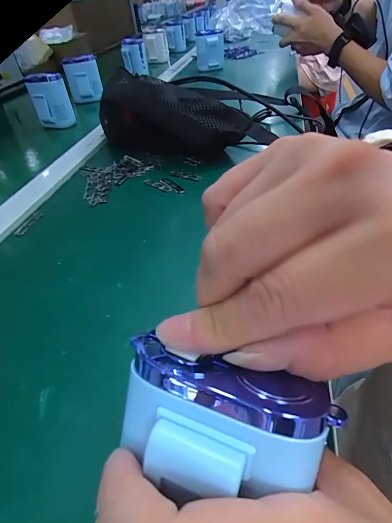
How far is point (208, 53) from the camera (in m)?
0.769
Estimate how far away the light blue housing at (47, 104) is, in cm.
55.2
